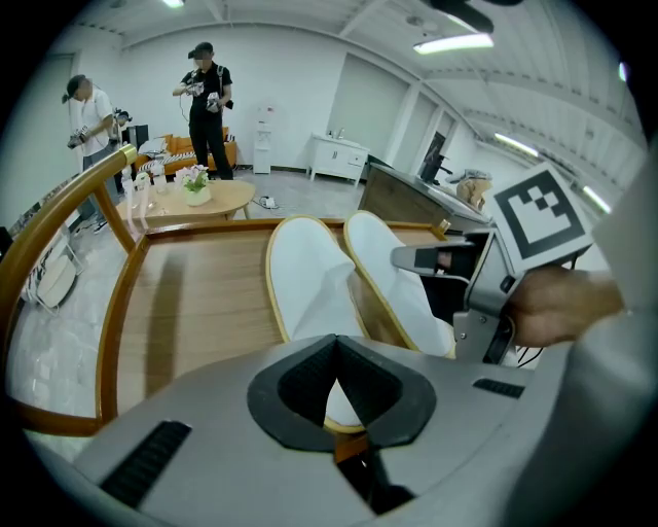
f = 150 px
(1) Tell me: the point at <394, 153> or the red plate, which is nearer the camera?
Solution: The camera can't see the red plate from here.
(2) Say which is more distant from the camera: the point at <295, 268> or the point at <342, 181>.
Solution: The point at <342, 181>.
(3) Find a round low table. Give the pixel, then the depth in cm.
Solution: <232, 196>, 72 centimeters
